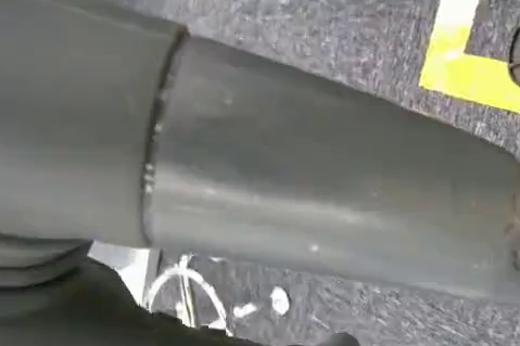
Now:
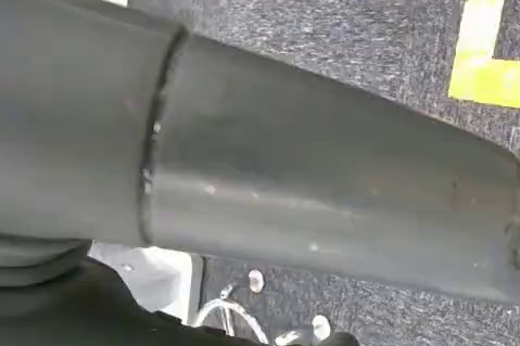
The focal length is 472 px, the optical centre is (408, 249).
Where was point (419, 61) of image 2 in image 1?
[393, 47]
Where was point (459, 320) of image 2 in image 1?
[414, 304]
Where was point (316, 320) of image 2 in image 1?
[275, 294]
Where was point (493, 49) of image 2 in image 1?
[465, 44]
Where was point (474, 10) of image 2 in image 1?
[450, 2]
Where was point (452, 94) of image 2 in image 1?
[422, 84]
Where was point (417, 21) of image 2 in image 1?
[394, 6]
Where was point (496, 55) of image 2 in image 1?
[468, 50]
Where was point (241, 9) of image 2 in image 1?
out of view
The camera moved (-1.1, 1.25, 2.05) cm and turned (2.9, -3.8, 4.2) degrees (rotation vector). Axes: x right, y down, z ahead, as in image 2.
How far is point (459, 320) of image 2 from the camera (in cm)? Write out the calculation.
In image 1: (414, 304)
Lens distortion: small
With the camera's turn undone = (414, 304) rotated by (-2.9, 3.8, -4.2) degrees = (450, 327)
Parallax in x = 450 − 459 = -9 px, too small to triangulate
Estimated depth ≈ 66.5 cm
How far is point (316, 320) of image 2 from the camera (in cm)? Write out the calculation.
In image 1: (275, 294)
Lens distortion: small
With the camera's turn undone = (275, 294) rotated by (-2.9, 3.8, -4.2) degrees = (312, 326)
Parallax in y = 326 − 320 = 6 px, too small to triangulate
Estimated depth ≈ 83.8 cm
